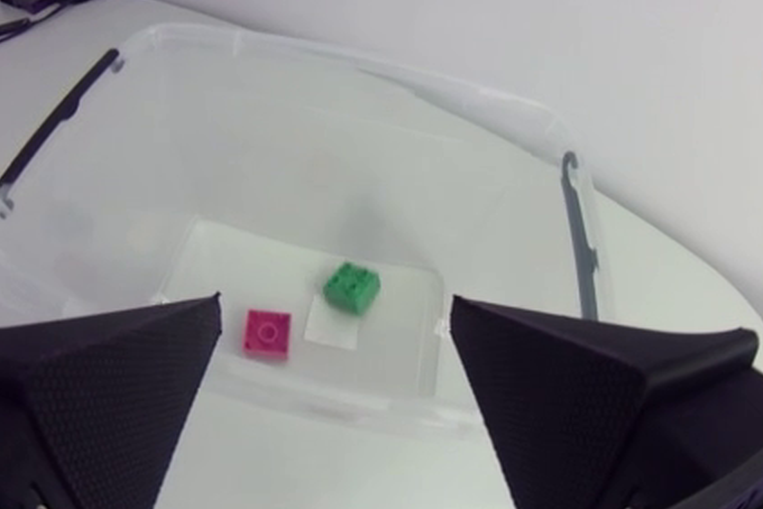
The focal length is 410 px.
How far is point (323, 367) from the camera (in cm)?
28.8
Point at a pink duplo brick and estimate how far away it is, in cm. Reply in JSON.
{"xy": [267, 333], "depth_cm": 28.3}
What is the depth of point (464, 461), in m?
0.252
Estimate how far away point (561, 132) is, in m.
0.217
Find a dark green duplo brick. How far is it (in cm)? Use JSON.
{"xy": [356, 284], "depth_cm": 31.3}
